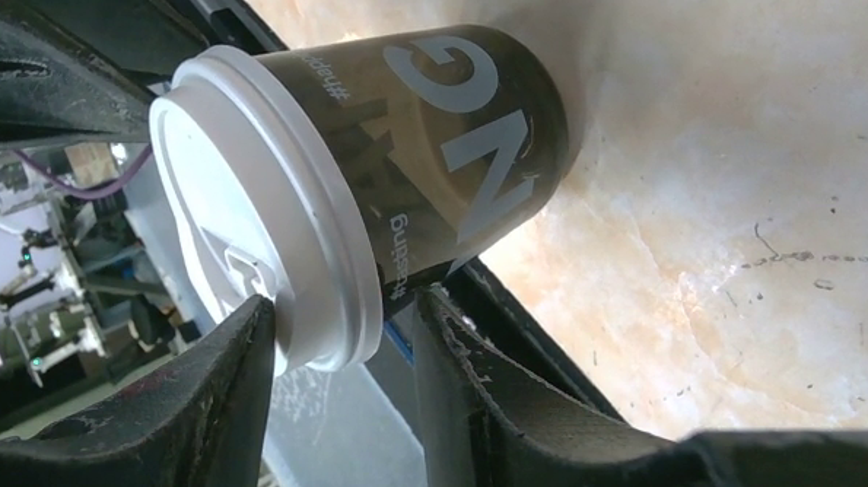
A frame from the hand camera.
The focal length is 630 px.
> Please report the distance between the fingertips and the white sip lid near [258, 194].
About 36 mm from the white sip lid near [258, 194].
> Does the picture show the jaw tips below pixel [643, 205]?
Yes.
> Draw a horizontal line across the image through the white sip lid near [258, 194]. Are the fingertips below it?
Yes.
